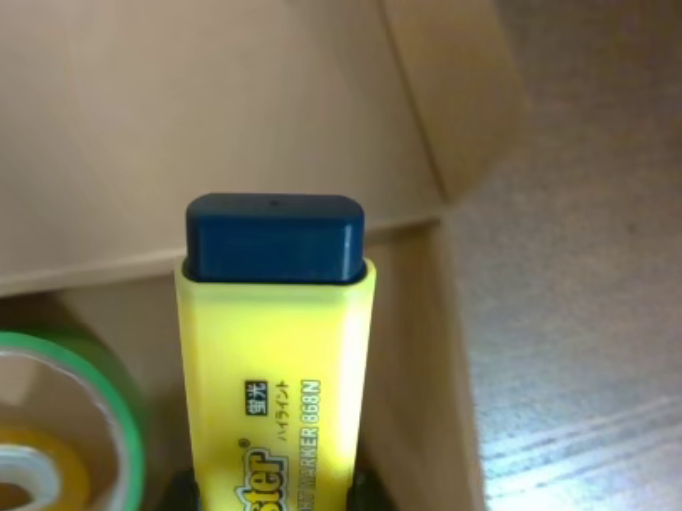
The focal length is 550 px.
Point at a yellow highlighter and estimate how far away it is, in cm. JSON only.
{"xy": [276, 276], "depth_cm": 7.1}
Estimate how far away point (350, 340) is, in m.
0.07
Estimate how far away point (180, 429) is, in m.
0.23
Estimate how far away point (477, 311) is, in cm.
25.6
